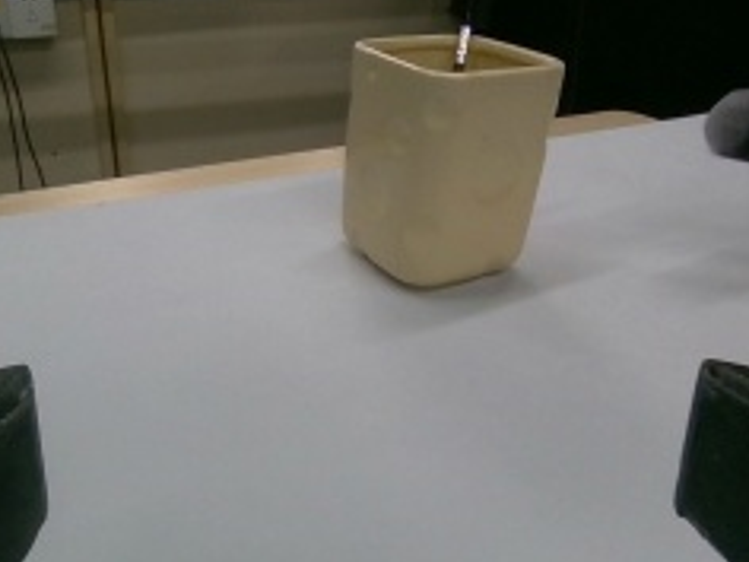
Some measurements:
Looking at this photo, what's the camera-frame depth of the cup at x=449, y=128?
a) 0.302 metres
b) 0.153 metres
a
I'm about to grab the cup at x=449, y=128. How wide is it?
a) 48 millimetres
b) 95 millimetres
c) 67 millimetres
b
